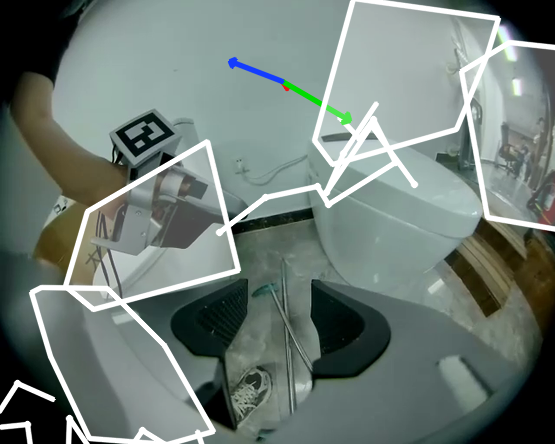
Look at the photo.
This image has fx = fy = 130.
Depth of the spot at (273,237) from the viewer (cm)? approximately 80.1 centimetres
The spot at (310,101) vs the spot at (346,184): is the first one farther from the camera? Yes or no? yes
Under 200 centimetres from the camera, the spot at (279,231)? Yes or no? yes
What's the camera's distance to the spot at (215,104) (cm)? approximately 45.5 centimetres
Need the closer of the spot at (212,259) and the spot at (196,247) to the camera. the spot at (196,247)
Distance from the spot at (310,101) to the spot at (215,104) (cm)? approximately 44.9 centimetres
